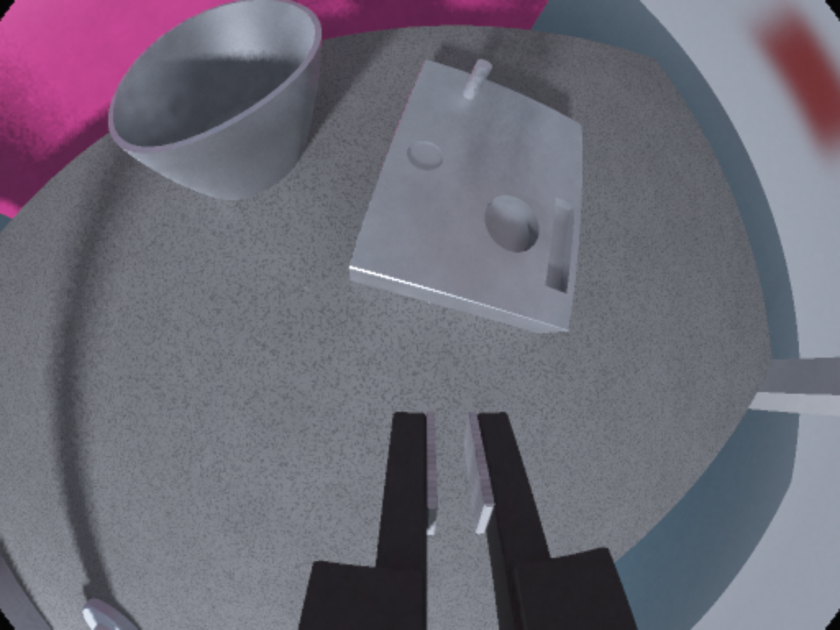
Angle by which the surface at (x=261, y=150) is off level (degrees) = 81
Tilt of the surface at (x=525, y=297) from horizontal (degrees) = 0
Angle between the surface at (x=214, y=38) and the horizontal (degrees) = 83
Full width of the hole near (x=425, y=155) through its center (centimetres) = 2
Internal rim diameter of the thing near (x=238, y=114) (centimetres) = 12
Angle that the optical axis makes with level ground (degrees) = 78
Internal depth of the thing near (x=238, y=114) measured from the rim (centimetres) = 9
